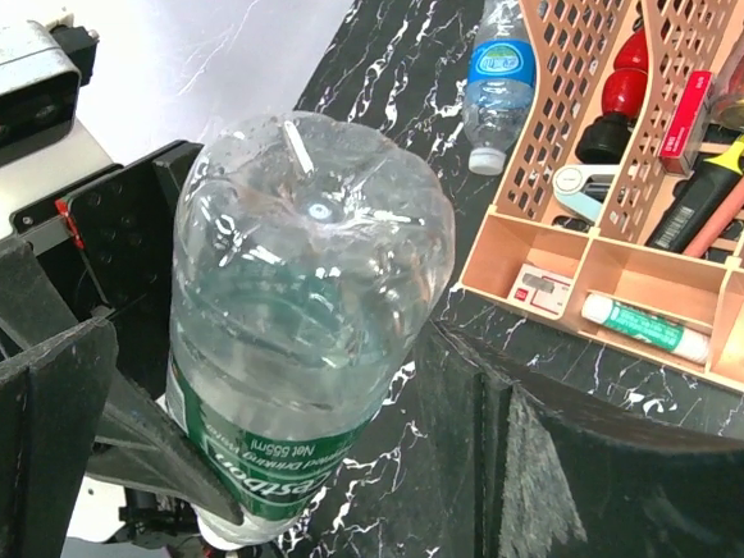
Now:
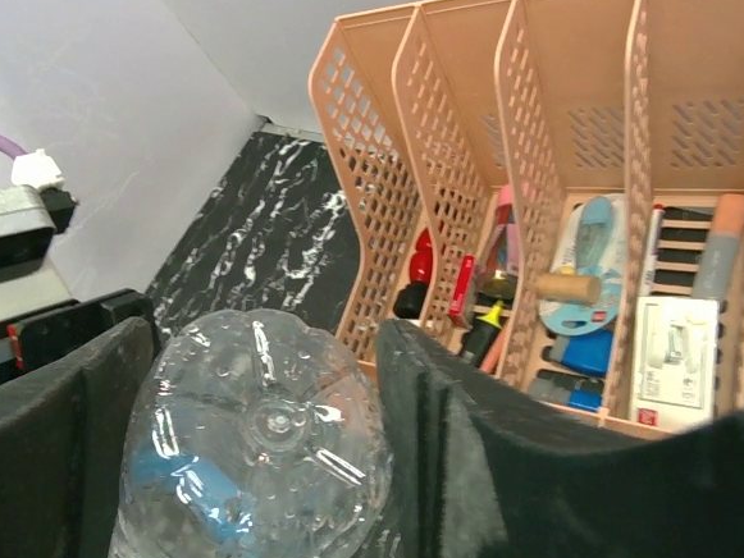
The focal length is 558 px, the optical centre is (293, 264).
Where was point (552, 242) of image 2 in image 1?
out of view
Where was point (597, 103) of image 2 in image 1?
out of view
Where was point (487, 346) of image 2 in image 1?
[717, 200]
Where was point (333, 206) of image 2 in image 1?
[497, 19]
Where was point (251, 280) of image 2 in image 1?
[393, 122]
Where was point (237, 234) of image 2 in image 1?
[376, 66]
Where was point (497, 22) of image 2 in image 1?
out of view
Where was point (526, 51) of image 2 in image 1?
out of view
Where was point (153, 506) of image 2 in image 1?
moved
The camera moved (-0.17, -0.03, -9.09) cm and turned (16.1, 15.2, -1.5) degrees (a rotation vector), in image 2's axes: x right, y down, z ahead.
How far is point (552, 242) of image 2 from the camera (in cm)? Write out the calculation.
Match in image 1: out of view, so can't triangulate
Depth by eye ~ 56.0 cm
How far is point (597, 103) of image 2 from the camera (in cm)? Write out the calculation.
Match in image 1: out of view, so can't triangulate
Depth by eye ~ 47.2 cm
